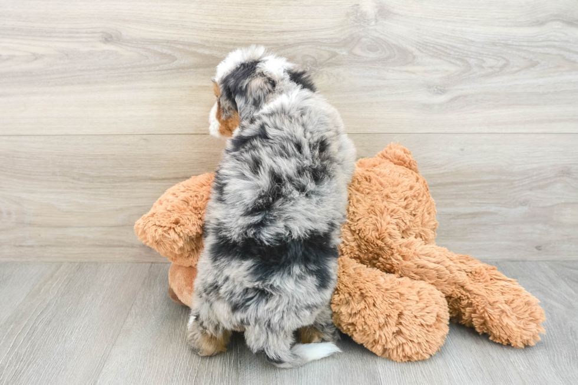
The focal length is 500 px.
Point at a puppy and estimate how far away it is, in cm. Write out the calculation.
Pixel: (272, 213)
Opposite edges: (267, 359), (279, 58)
Span in pixels = √((279 − 267)² + (359 − 58)²) = 301 px
Physical span ≈ 29.2 cm
Distance from the camera = focal length × physical span / span in pixels = 500 × 29.2 / 301 = 48.5 cm
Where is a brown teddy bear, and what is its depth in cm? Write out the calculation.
Pixel: (373, 264)
Opposite edges: (152, 208), (541, 311)
Span in pixels = √((541 − 152)² + (311 − 208)²) = 402 px
Physical span ≈ 43.3 cm
Distance from the camera = focal length × physical span / span in pixels = 500 × 43.3 / 402 = 53.9 cm
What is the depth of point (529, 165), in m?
0.691
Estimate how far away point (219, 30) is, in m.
0.632
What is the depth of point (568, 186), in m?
0.702
